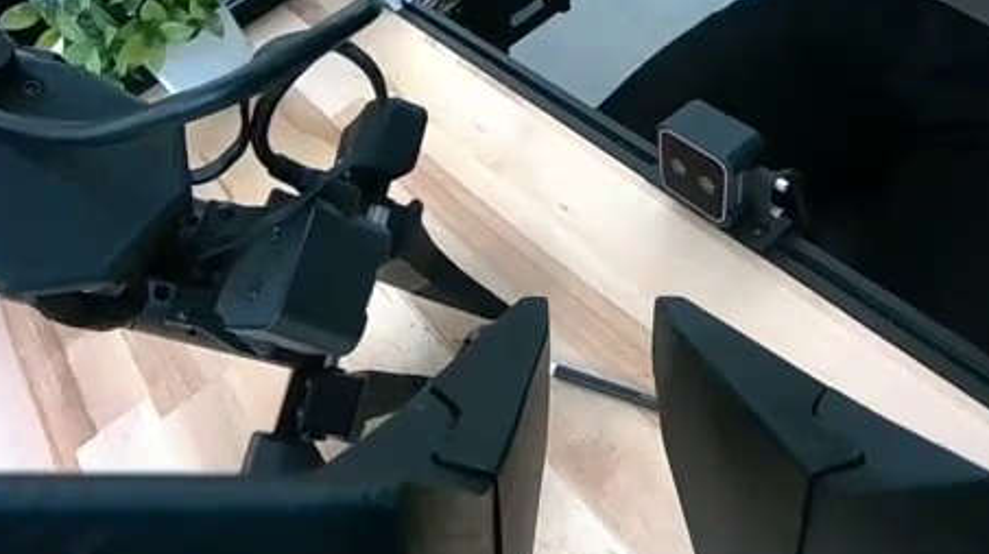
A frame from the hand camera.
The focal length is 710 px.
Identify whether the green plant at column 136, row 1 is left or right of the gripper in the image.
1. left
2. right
1
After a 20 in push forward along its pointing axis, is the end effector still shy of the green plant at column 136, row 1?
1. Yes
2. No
2
